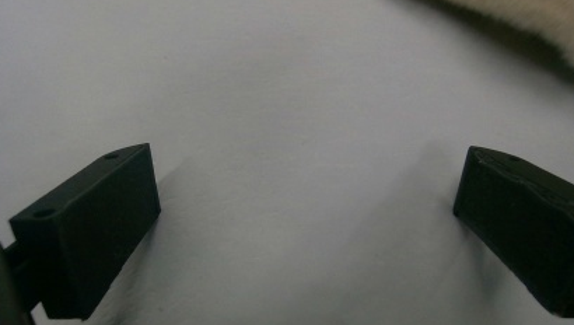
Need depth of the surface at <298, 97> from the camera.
11.4 centimetres

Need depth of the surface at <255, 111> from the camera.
11.1 centimetres

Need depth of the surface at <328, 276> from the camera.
9.0 centimetres

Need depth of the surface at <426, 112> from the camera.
11.3 centimetres

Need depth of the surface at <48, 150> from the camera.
10.3 centimetres

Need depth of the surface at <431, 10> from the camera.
13.3 centimetres

